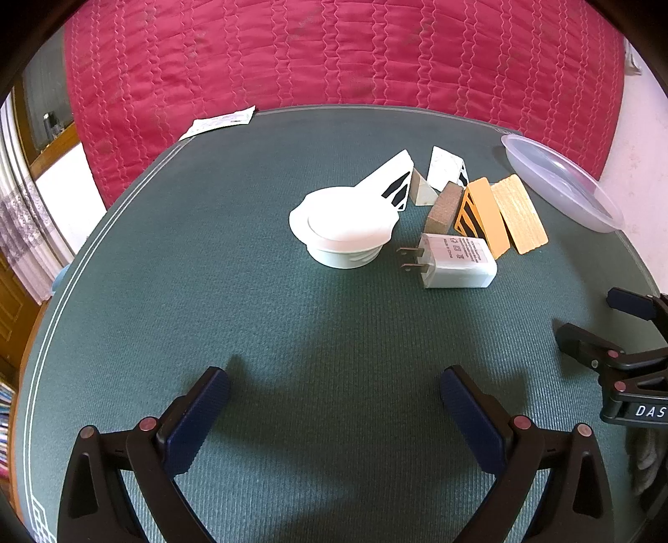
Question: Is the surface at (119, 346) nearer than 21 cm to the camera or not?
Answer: yes

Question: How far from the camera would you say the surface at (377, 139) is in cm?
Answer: around 29.4 cm

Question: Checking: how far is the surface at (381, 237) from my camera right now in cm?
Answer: around 14.0 cm

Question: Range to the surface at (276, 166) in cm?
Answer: around 24.7 cm

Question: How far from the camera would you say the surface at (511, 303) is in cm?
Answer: around 13.7 cm

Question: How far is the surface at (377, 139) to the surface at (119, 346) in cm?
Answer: around 35.3 cm

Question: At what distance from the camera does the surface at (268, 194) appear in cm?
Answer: around 21.1 cm

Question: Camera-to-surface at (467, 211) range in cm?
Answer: around 15.7 cm

